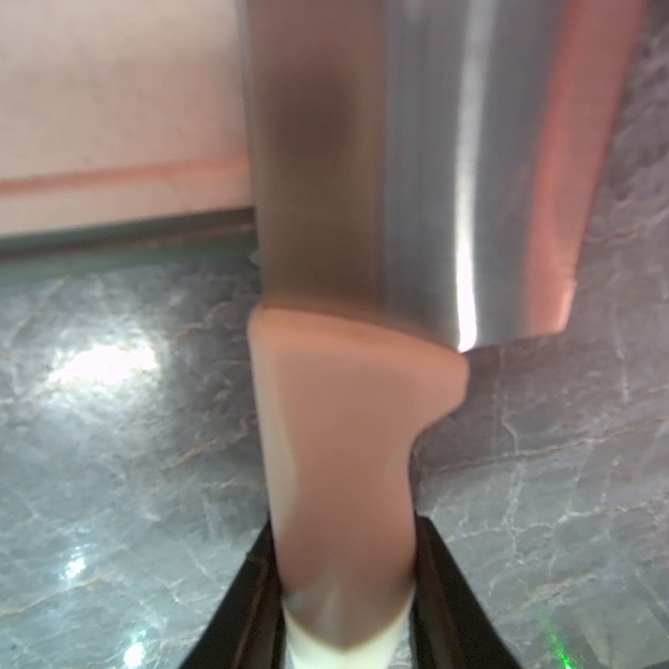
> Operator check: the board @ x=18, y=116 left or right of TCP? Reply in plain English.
Relative to the gripper, the board @ x=18, y=116 is on the left.
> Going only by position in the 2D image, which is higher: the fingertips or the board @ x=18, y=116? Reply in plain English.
The board @ x=18, y=116 is higher in the 2D image.
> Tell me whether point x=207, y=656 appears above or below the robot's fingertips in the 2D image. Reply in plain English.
Point x=207, y=656 appears below the robot's fingertips in the 2D image.
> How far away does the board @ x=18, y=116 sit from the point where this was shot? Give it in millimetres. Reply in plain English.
Relative to the camera, the board @ x=18, y=116 sits at a depth of 46 mm.
